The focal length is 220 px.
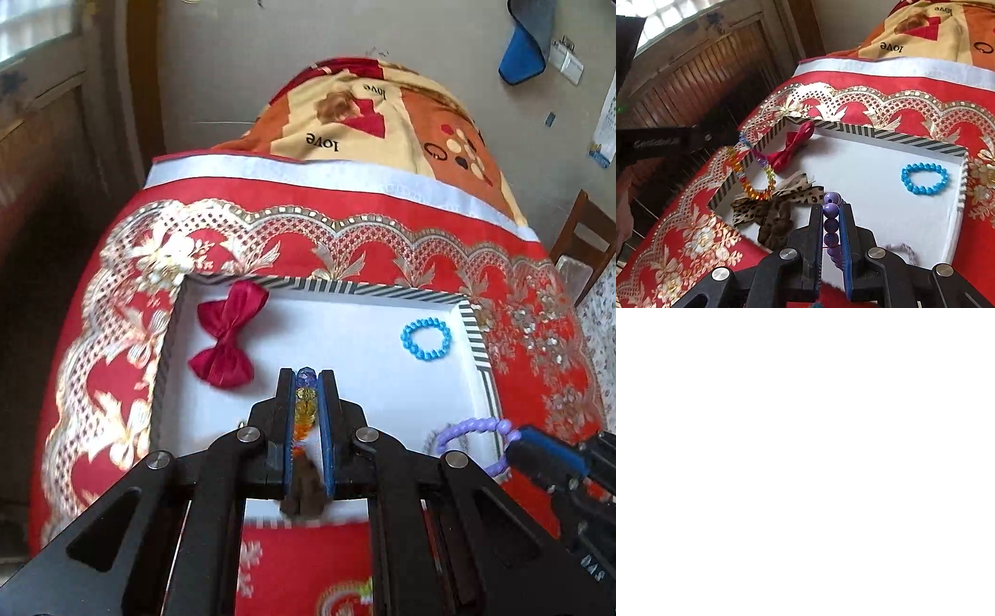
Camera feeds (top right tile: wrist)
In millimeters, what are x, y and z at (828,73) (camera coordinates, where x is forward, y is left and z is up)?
(477, -50, 185)

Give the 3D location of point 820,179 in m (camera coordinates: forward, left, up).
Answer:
(0.328, -0.023, -0.039)

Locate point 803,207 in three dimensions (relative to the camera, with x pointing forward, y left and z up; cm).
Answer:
(30.3, 0.4, -7.5)

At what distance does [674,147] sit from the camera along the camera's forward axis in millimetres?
120

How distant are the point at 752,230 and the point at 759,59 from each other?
0.562 metres

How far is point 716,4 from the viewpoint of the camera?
0.476 metres

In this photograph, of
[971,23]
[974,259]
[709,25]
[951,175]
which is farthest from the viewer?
[709,25]

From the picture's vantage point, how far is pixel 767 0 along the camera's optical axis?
1.970 ft

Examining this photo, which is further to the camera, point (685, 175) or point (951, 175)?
point (685, 175)

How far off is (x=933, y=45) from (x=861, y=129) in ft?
0.876

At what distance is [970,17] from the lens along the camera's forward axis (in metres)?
0.367

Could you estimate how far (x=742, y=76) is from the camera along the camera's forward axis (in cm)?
63.4

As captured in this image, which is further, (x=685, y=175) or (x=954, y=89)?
(x=685, y=175)

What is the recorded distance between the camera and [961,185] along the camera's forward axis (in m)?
0.227

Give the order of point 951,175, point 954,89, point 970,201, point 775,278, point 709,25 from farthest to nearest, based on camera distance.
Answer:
point 709,25
point 954,89
point 951,175
point 970,201
point 775,278

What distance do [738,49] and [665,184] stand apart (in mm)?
439

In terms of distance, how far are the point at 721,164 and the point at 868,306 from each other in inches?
14.80

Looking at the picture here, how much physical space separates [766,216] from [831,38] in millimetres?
749

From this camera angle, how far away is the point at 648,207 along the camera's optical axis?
458 millimetres

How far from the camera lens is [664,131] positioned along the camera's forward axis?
11.3 centimetres

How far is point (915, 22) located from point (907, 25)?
0.032 m

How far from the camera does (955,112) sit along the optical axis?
0.303 metres

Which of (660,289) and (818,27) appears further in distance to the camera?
(818,27)
